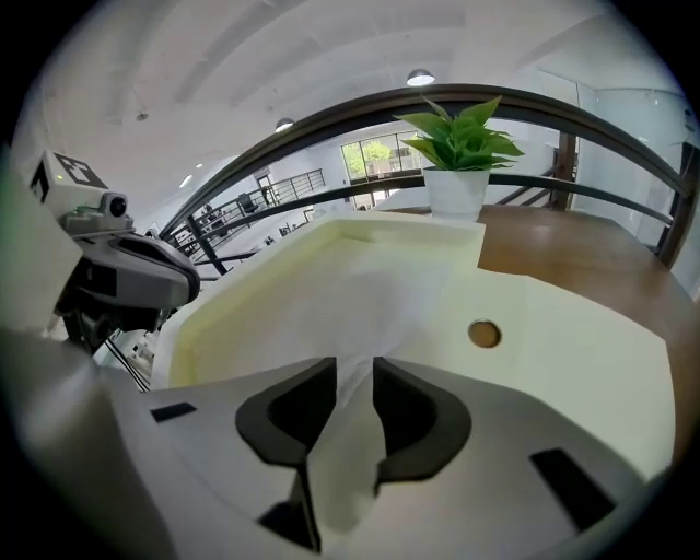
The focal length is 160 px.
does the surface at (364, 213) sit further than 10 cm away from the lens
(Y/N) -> Y
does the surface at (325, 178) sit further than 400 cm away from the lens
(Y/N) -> Y
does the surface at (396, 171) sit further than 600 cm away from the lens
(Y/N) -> N
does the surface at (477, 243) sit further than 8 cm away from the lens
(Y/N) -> Y
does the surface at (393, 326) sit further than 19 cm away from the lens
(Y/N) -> N
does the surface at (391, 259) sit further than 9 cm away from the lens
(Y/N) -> Y
